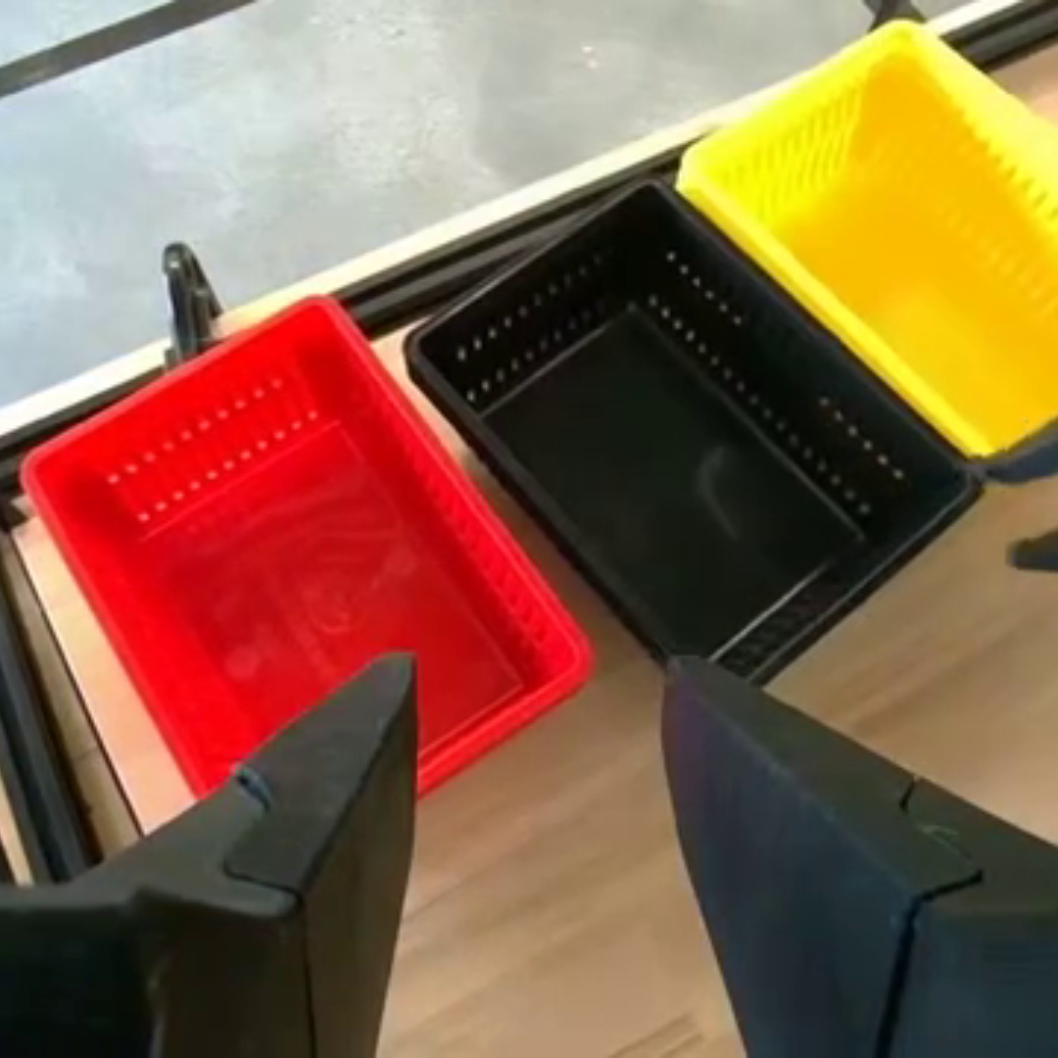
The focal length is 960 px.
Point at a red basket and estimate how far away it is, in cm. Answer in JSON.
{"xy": [295, 551], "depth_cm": 35.8}
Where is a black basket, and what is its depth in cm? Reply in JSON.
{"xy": [692, 418], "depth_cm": 38.3}
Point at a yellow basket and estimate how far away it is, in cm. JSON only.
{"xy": [959, 227], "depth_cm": 38.1}
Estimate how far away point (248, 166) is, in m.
1.568
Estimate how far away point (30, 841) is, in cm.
35.0
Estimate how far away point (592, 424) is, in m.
0.383
